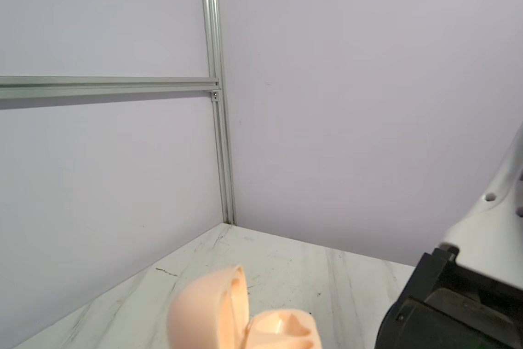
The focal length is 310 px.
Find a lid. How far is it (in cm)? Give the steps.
Location: (206, 325)
Opposite edges: (168, 315), (244, 330)
Span in pixels = √((244 - 168)² + (330 - 315)²) = 77 px
Real span ≈ 1.9 cm
Distance = focal length × real span / span in pixels = 310 × 1.9 / 77 = 7.6 cm
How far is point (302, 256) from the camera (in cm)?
78.5
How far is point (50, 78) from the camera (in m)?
0.51
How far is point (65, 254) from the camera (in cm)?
59.9
